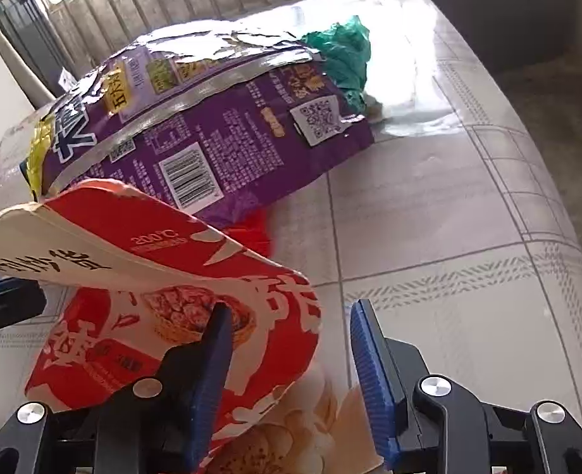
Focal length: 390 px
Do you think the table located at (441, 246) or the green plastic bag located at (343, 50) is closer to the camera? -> the table
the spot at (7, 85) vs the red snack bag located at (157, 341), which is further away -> the spot at (7, 85)
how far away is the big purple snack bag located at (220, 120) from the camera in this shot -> about 20.6 centimetres
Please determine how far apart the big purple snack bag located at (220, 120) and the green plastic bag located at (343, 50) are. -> about 11.2 centimetres
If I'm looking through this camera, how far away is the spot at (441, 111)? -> about 25.7 centimetres
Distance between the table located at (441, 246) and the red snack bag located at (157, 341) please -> about 15.2 centimetres
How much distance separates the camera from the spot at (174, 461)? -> about 6.5 centimetres
